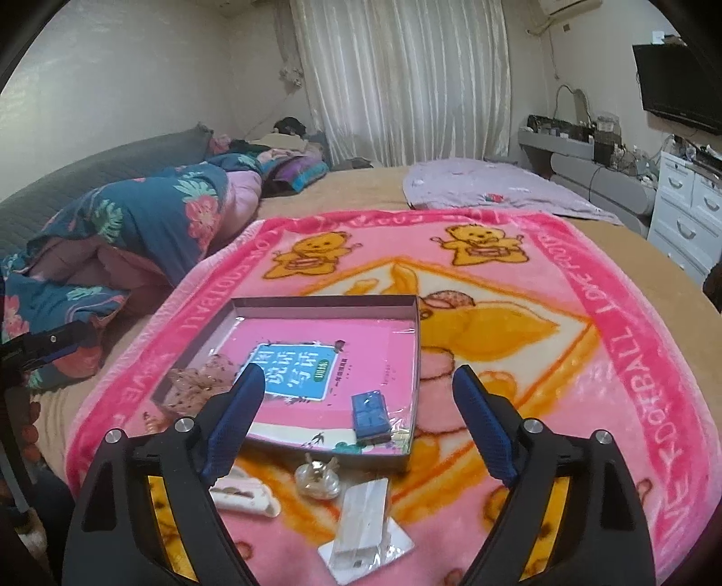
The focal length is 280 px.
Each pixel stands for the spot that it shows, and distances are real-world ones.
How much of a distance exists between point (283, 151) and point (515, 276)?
2.031 metres

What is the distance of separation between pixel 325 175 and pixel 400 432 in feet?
5.260

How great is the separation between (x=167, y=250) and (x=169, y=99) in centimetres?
192.7

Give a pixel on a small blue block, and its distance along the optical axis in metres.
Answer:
(371, 412), 0.234 metres

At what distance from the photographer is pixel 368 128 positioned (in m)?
2.308

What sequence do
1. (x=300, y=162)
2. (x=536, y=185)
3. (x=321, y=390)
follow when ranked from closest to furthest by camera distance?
(x=321, y=390), (x=536, y=185), (x=300, y=162)

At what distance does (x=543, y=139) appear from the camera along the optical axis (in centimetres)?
173.8

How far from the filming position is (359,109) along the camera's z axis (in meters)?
2.208

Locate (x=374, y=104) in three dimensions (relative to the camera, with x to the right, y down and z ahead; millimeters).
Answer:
(160, -1805, 2154)

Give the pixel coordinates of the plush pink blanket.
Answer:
(631, 337)

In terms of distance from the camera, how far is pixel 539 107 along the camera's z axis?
6.178 feet

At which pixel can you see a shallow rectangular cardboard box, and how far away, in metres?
[418,324], 0.313 metres

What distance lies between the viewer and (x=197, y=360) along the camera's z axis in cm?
34.0

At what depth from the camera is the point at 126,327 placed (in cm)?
49.1

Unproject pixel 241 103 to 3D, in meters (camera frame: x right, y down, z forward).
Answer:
(-1.207, -2.012, 2.173)

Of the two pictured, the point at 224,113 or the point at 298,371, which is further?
the point at 224,113

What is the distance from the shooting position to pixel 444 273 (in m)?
0.469

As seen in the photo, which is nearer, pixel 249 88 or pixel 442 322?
pixel 442 322

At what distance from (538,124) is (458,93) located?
87.3 centimetres

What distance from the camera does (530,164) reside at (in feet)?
7.359
